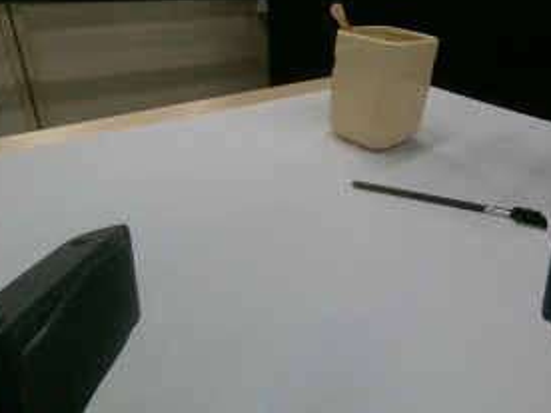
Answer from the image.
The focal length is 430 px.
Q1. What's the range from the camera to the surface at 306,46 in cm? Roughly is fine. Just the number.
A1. 142

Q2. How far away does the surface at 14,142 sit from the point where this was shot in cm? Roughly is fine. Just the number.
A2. 48

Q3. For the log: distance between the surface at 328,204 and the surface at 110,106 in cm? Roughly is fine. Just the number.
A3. 139

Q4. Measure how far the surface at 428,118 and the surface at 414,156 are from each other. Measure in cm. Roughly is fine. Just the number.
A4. 13

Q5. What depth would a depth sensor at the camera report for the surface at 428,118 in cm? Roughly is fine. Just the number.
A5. 55

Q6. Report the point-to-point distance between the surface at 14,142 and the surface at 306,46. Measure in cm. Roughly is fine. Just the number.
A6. 111

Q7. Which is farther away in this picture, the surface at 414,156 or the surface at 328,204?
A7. surface at 414,156

